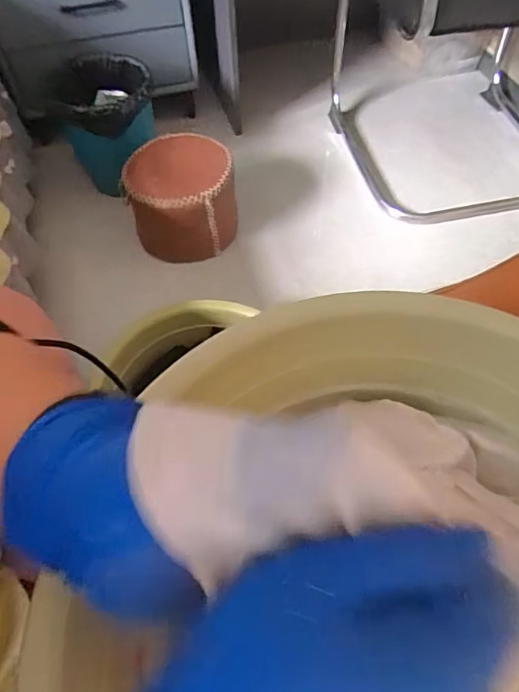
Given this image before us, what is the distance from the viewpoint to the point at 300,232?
1241 mm

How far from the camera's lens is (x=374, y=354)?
1.398 ft

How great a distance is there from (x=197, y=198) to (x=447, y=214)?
627 millimetres

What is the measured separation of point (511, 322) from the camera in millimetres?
381

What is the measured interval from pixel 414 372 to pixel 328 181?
0.965m

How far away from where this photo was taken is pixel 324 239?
124.9cm

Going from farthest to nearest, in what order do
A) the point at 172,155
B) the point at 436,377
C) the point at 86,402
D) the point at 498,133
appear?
the point at 498,133 > the point at 172,155 > the point at 436,377 > the point at 86,402

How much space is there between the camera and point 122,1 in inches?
41.91

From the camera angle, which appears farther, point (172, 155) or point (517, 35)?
point (517, 35)

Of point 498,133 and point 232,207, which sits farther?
point 498,133

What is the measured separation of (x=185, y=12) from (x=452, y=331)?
3.507ft

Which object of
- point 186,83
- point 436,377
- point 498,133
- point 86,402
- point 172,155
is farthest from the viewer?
point 498,133

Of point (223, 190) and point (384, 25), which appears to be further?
point (384, 25)

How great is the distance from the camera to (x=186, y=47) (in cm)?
116.3

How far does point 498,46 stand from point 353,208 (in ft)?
2.467

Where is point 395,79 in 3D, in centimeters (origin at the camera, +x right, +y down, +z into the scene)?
(38.5, -75.6, 140.1)

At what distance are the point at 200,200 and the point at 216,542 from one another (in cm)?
91.7

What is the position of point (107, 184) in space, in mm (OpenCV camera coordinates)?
(-364, -389, 1228)

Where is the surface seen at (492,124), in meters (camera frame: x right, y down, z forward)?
(0.668, -0.637, 1.416)

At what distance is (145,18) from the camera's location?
3.615ft

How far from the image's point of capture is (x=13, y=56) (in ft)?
3.621

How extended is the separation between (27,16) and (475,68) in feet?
4.183

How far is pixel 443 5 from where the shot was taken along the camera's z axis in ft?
3.055
